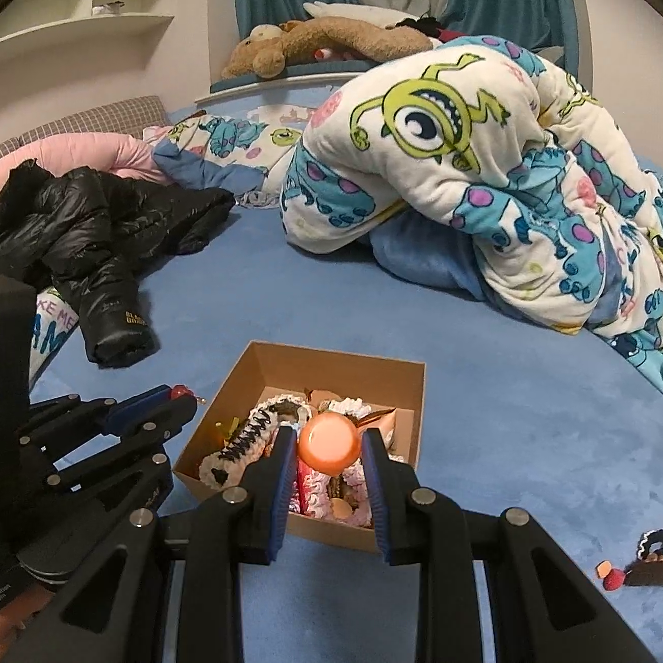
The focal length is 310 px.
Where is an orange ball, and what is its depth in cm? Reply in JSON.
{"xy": [329, 445], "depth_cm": 11.8}
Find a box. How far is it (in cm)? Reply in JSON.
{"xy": [270, 369], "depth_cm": 37.8}
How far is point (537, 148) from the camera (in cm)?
36.4
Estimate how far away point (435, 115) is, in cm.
31.8
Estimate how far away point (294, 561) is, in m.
0.24
